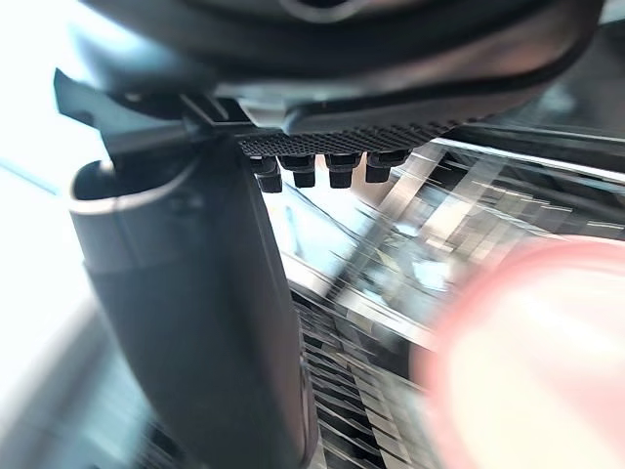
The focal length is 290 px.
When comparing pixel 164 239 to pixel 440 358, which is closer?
pixel 164 239

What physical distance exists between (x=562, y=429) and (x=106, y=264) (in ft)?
0.807

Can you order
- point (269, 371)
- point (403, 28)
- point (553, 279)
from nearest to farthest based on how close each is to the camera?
point (403, 28) → point (269, 371) → point (553, 279)

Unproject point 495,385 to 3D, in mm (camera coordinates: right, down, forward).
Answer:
(126, 104, 208)

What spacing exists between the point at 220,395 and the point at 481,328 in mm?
222

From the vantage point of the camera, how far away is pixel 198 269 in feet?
0.166

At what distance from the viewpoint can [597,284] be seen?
18.0 cm

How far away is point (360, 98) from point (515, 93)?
27 millimetres

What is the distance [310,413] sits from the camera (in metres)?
0.086

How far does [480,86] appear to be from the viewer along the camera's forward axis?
49mm

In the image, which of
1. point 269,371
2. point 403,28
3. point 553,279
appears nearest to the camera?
point 403,28

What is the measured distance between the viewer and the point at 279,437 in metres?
0.071

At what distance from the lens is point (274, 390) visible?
0.218ft

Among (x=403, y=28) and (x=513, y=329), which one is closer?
(x=403, y=28)

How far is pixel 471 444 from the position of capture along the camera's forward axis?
0.209 metres

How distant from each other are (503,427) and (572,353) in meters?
0.067

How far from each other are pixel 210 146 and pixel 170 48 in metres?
0.015

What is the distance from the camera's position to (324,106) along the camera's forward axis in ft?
0.175

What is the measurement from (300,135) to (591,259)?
21.1cm

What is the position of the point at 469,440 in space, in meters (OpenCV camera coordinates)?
(0.108, 0.145, 0.210)

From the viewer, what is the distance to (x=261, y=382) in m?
0.063

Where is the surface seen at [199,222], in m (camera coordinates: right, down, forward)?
(-0.020, -0.003, 0.049)

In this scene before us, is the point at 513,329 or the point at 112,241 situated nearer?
the point at 112,241
